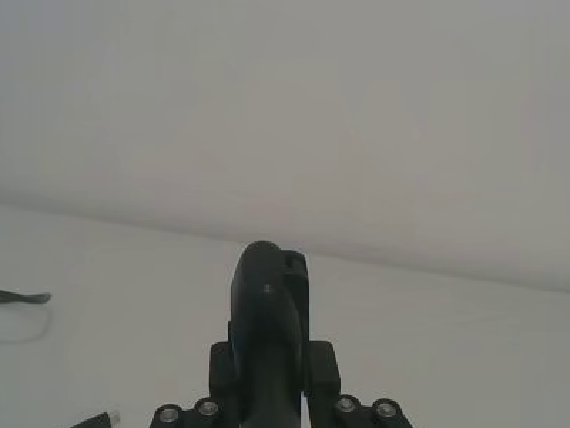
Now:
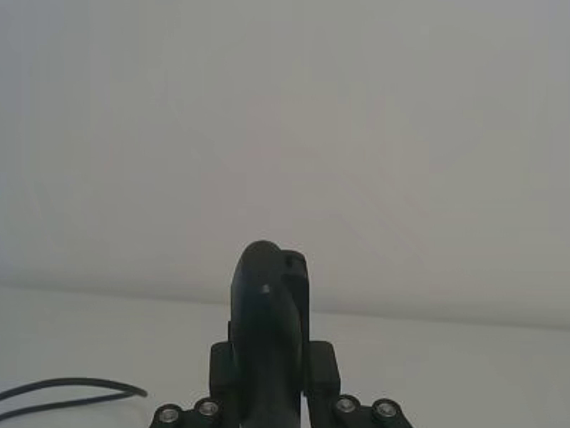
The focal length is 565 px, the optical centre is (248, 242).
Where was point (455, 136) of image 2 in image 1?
[386, 88]
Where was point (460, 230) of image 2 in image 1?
[382, 180]
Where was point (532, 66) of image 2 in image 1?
[464, 27]
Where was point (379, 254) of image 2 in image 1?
[304, 196]
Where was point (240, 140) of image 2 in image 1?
[181, 68]
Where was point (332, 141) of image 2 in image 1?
[271, 80]
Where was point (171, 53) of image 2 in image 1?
out of view
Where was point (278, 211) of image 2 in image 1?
[212, 144]
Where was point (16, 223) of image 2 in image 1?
out of view
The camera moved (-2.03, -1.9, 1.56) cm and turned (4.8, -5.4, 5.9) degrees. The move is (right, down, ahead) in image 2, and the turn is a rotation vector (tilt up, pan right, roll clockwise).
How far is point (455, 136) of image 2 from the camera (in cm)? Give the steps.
Same point in image 1: (386, 88)
Lens distortion: small
With the camera's turn undone = (386, 88) rotated by (-4.8, 5.4, -5.9) degrees = (426, 118)
Disparity in x = 426 - 455 = -29 px
Pixels from centre = 426 - 248 = 178 px
Depth = (focal length × move right - pixels from centre × move ahead) / disparity = (565 × (-2.03) - 178 × 1.56) / (-29) = (-1146.95 - 277.68) / (-29) = -1424.63 / (-29) = 49.1 cm
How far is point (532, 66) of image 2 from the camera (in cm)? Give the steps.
Same point in image 1: (464, 27)
Lens distortion: small
With the camera's turn undone = (464, 27) rotated by (-4.8, 5.4, -5.9) degrees = (498, 49)
Disparity in x = 498 - 532 = -34 px
Pixels from centre = 498 - 248 = 250 px
Depth = (focal length × move right - pixels from centre × move ahead) / disparity = (565 × (-2.03) - 250 × 1.56) / (-34) = (-1146.95 - 390) / (-34) = -1536.95 / (-34) = 45.2 cm
